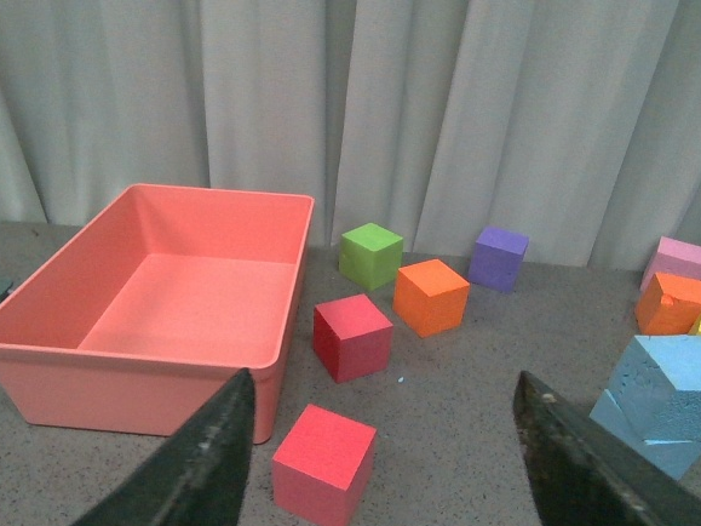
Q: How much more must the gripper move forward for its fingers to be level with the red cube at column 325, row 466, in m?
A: 0.156 meters
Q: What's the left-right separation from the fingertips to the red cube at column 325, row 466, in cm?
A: Left 1.7 centimeters
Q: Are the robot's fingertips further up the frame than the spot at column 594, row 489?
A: Yes
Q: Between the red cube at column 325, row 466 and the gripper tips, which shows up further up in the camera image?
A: The gripper tips
